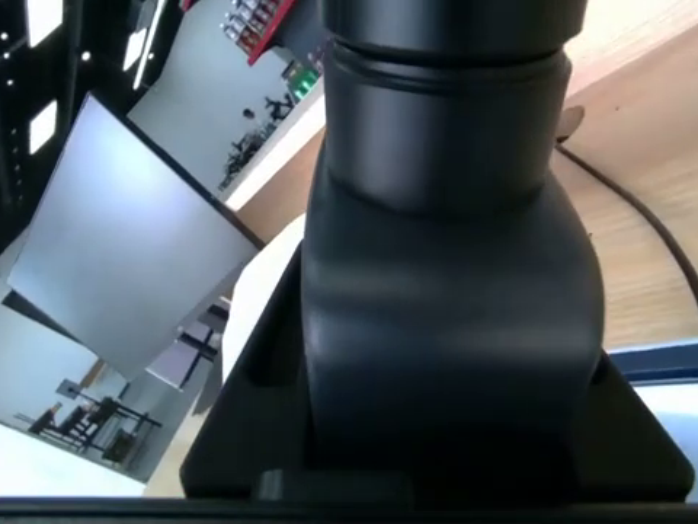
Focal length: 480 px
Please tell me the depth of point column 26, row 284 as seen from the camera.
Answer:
0.835 m
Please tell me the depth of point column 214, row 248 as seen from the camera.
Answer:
0.648 m
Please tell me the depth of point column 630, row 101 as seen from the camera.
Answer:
0.345 m
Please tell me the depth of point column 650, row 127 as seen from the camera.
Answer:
0.313 m
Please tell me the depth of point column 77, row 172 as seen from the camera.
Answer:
0.639 m
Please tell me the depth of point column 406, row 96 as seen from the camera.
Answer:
0.057 m
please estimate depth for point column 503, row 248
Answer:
0.060 m
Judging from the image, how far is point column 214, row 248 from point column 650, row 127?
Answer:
0.513 m
